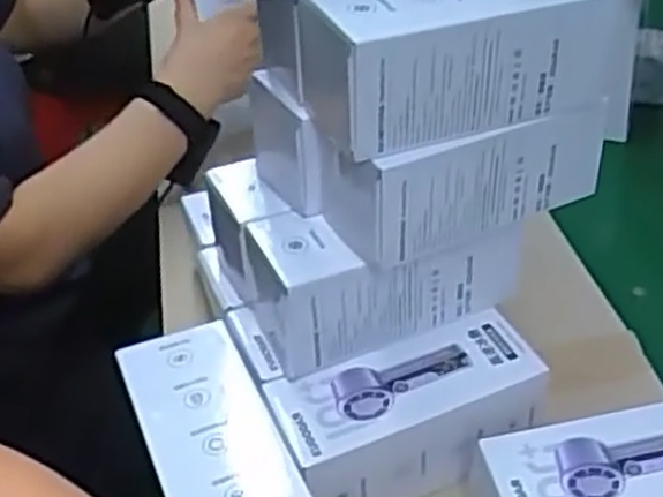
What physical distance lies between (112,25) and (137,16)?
0.042 meters

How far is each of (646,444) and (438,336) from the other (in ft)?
0.477

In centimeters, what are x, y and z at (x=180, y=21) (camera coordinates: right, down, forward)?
(-16.1, -24.4, 98.0)

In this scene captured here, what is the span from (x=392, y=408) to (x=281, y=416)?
6.5cm

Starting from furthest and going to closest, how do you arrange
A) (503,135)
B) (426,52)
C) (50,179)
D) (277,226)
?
1. (50,179)
2. (277,226)
3. (503,135)
4. (426,52)

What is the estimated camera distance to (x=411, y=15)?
46.8 centimetres

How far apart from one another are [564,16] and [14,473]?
347 mm

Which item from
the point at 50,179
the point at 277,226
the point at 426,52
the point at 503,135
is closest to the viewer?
the point at 426,52

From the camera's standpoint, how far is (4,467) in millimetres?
325

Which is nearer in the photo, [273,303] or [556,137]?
[556,137]

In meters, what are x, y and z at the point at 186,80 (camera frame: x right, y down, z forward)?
(-0.163, -0.190, 1.032)

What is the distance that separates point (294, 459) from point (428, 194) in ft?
0.544

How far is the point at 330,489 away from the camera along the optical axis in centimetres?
52.2

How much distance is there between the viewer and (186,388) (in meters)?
0.564

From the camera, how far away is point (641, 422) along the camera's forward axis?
0.507m

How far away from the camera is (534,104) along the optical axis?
50.8cm

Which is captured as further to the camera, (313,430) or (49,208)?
(49,208)

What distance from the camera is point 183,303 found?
81.7 cm

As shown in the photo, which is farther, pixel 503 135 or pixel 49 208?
pixel 49 208

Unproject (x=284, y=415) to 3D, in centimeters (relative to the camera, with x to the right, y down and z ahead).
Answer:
(-2.7, 9.7, 53.7)

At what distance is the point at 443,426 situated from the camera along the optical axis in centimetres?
53.6

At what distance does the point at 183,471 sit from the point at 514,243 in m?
0.242

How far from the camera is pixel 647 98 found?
95.7 centimetres
